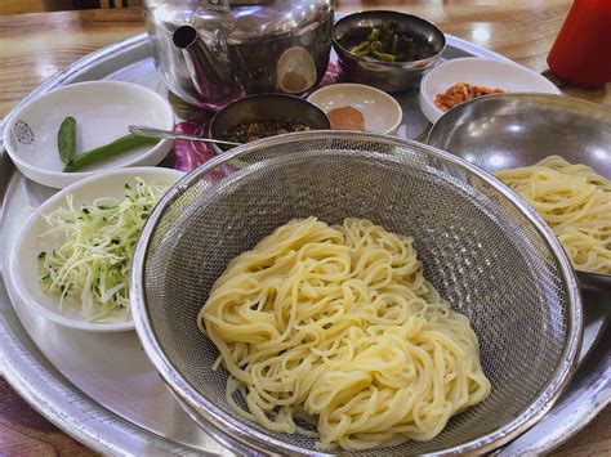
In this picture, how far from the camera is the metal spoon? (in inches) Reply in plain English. It's 22.4 in away.
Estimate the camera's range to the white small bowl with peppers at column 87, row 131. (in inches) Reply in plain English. Roughly 23.9 in from the viewpoint.
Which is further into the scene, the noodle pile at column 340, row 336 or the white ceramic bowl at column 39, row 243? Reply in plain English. The white ceramic bowl is deeper.
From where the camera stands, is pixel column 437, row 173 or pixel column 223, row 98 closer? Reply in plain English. I'd say pixel column 437, row 173.
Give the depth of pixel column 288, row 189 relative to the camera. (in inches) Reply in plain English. 19.2 in.
